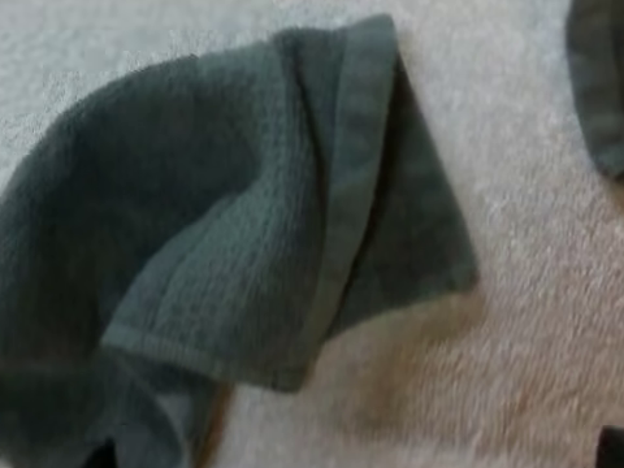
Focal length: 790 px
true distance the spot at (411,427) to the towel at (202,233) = 4.4 inches.
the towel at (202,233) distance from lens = 12.0 inches.
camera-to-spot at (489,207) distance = 12.6 inches.
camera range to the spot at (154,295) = 11.6 inches.
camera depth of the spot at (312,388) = 12.4 inches.
